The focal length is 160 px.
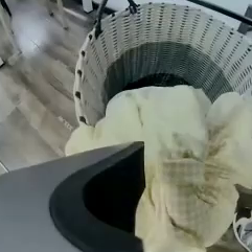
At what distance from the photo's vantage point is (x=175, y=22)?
39.0 centimetres

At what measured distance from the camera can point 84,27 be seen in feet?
3.12

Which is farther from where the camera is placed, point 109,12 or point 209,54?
point 109,12

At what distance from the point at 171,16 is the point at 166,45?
105 millimetres

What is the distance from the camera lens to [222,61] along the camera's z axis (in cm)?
38.4

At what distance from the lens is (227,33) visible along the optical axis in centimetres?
31.0

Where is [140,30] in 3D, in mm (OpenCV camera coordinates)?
(22, -255, 394)

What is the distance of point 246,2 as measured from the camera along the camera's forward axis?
3.694 feet

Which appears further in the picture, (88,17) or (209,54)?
(88,17)

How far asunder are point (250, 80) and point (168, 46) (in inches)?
11.50

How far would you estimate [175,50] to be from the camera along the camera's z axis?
47.6 cm

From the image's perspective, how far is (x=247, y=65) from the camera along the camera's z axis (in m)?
0.30

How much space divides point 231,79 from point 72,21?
1.08m

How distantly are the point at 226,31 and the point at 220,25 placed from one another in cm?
2.7

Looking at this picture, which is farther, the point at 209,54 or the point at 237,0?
the point at 237,0

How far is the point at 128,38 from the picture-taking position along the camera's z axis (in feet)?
1.28

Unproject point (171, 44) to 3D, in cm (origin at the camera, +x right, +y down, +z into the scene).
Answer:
(13.4, -26.2, 45.8)
